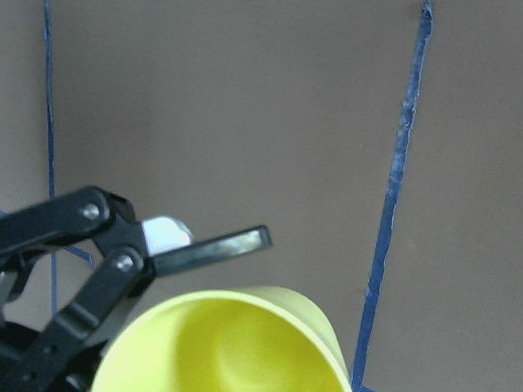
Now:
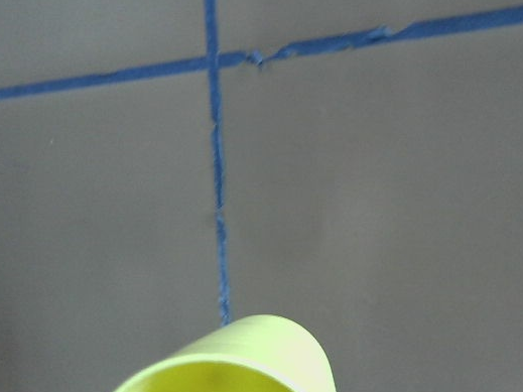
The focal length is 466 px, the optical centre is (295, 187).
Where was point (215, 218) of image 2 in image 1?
[422, 8]
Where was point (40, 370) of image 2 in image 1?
[181, 159]
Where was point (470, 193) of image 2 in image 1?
out of view
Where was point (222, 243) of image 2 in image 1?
[423, 40]
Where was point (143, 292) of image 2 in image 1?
[311, 89]
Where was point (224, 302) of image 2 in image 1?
[409, 109]
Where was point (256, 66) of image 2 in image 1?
out of view
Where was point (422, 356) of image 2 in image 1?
out of view
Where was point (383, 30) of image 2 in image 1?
out of view
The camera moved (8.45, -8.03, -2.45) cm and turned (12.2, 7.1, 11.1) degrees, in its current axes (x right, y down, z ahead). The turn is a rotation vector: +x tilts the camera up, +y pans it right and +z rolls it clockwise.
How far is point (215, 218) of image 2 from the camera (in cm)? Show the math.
Same point in image 1: (422, 8)
Lens distortion: small
With the camera's turn undone = (422, 8) rotated by (-12.2, -7.1, -11.1) degrees = (332, 103)
Parallax in x = 332 − 215 = 117 px
Pixels from centre = 332 − 295 = 37 px
Depth = (focal length × move right − pixels from centre × move ahead) ÷ parallax = (466 × 8.45 − 37 × (-2.45)) ÷ 117 = (3937.7 − (-90.65)) ÷ 117 = 4028.35 ÷ 117 = 34.4 cm
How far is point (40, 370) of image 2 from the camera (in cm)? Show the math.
Same point in image 1: (181, 159)
Lens distortion: small
With the camera's turn undone = (181, 159) rotated by (-12.2, -7.1, -11.1) degrees = (122, 289)
Parallax in x = 122 − 40 = 82 px
Pixels from centre = 122 − 295 = -173 px
Depth = (focal length × move right − pixels from centre × move ahead) ÷ parallax = (466 × 8.45 − (-173) × (-2.45)) ÷ 82 = (3937.7 − 423.85) ÷ 82 = 3513.85 ÷ 82 = 42.9 cm
